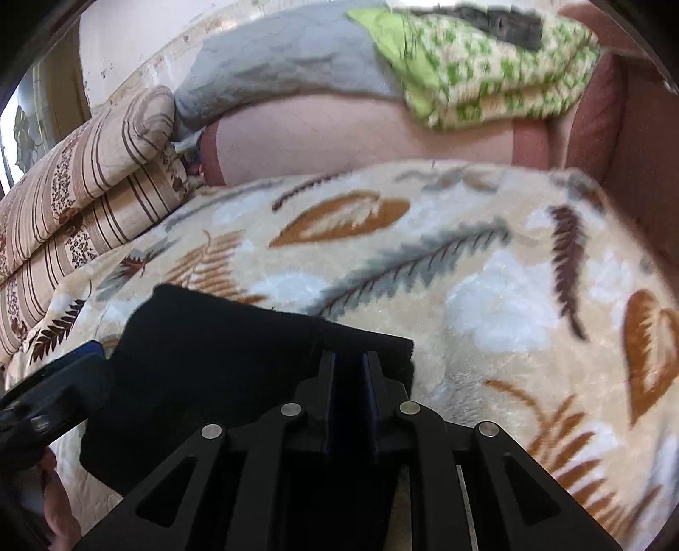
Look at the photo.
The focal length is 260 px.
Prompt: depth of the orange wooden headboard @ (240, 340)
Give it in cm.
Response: I'd need a view that shows the orange wooden headboard, and this one doesn't.

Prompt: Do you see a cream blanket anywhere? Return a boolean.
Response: true

